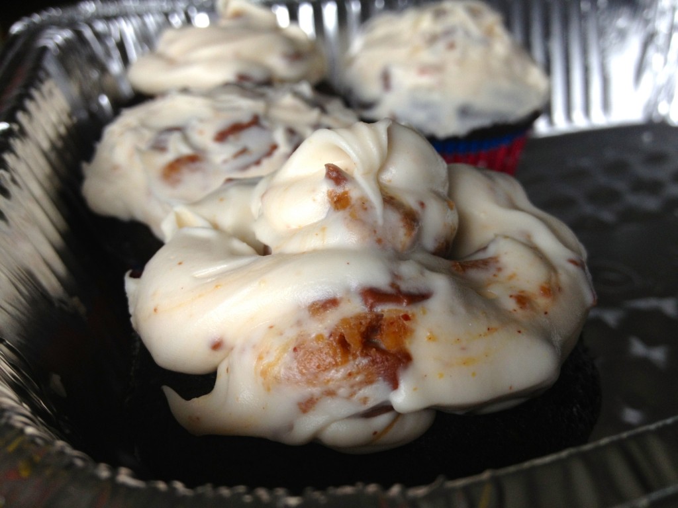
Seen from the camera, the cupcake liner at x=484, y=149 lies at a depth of 29.5 cm.
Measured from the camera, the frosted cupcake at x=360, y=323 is 15.7 cm away.
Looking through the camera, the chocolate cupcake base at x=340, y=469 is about 16.1 cm away.
